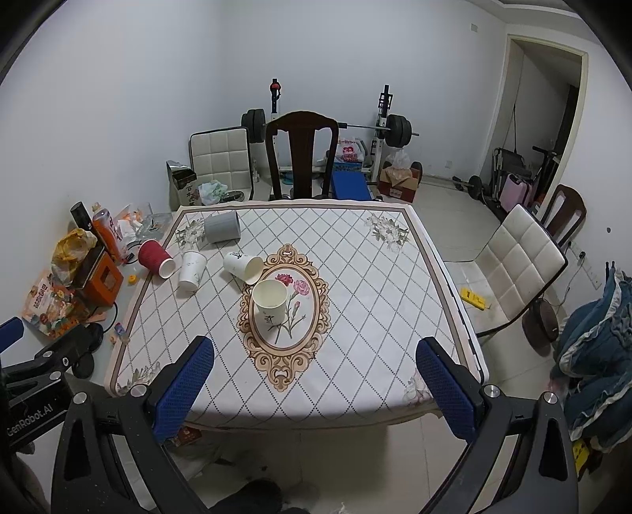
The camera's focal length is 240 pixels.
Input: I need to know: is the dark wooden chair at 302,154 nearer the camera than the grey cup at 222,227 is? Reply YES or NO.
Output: NO.
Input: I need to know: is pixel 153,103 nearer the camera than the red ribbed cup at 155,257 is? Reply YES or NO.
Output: NO.
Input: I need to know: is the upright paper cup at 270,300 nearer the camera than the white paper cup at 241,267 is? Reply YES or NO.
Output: YES.
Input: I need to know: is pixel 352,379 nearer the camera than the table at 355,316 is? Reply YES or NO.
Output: YES.
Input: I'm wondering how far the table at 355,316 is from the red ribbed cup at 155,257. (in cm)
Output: The distance from the red ribbed cup at 155,257 to the table at 355,316 is 54.9 cm.
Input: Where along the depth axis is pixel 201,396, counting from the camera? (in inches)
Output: Pixel 201,396 lies at roughly 15.9 in from the camera.
